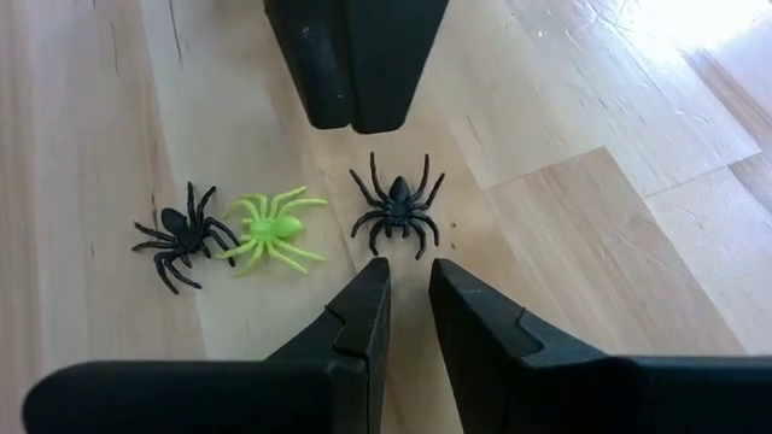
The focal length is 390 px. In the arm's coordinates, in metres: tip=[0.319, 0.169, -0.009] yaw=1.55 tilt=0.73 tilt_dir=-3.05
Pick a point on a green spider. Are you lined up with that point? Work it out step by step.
Green spider: at (275, 230)
Going straight down, the gripper lands at: (422, 284)
Gap right in the picture ≈ -0.042 m
Gap up in the picture ≈ 0.015 m
Picture right, in the arm's axes = (cos(yaw), sin(yaw)) = (cos(1.55), sin(1.55)) = (0.021, 1.000)
Picture up, in the arm's axes = (-sin(yaw), cos(yaw)) = (-1.000, 0.021)
Move = gap right * picture right + gap up * picture up = -0.042 * (0.021, 1.000) + 0.015 * (-1.000, 0.021) = (-0.016, -0.042) m
New position = tip + move = (0.319, 0.169) + (-0.016, -0.042) = (0.303, 0.127) m
Distance to move = sqrt((-0.016)^2 + (-0.042)^2) = 0.045 m
Lined up (within 0.02 m)? 0.045 >= 0.02, so no
